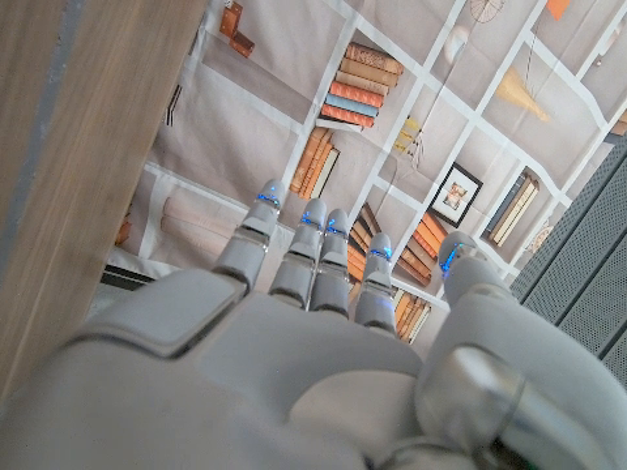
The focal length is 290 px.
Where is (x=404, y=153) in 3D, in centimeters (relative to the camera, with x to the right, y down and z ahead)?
(18.9, -15.4, 58.2)

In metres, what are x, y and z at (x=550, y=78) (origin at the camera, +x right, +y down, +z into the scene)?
(0.486, -0.295, 0.548)

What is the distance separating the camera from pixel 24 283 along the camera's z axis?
36.5 cm

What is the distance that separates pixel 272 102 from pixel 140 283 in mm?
425

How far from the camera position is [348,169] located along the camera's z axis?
584mm

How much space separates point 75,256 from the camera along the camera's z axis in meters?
0.451

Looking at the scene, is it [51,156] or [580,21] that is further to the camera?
[580,21]

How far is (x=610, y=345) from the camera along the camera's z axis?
0.960 metres

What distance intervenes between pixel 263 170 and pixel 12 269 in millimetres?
351

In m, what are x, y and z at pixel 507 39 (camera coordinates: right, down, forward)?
(0.370, -0.342, 0.521)

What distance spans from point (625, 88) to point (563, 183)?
20.9cm

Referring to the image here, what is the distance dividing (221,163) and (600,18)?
30.53 inches

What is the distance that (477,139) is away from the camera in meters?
0.580

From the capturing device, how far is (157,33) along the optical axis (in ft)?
1.275

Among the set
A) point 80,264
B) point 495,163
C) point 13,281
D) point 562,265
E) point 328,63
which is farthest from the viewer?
point 562,265

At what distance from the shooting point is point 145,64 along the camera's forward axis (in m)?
0.394

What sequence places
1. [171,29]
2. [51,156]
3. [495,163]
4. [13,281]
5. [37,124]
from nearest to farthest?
[37,124] → [51,156] → [13,281] → [171,29] → [495,163]

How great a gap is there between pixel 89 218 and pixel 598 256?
5.565 ft

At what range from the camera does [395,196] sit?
611 mm

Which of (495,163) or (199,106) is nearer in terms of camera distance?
(199,106)

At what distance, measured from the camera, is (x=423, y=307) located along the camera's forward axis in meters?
0.717

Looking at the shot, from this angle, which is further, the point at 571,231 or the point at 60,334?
the point at 571,231

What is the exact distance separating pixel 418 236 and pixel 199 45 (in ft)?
1.749
